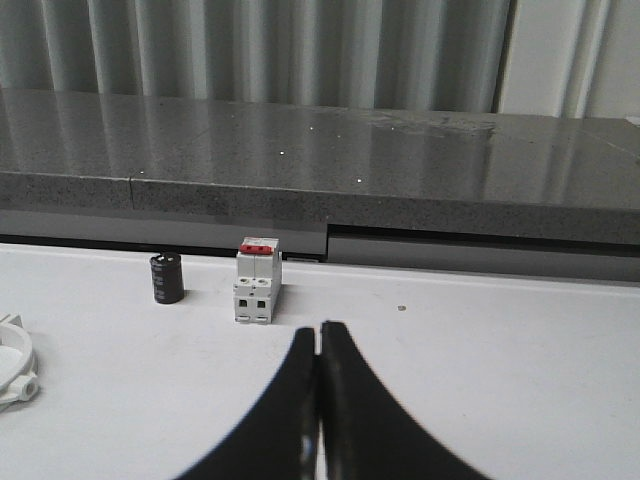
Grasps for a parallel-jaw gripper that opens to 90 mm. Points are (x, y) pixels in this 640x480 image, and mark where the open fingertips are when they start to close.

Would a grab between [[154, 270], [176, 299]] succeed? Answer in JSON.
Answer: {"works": true}

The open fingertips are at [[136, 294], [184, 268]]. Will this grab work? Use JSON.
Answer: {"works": true}

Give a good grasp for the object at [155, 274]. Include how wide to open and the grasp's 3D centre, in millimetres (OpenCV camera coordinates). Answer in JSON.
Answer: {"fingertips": [[128, 287], [205, 280]], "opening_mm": 75, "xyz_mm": [-153, 57, 508]}

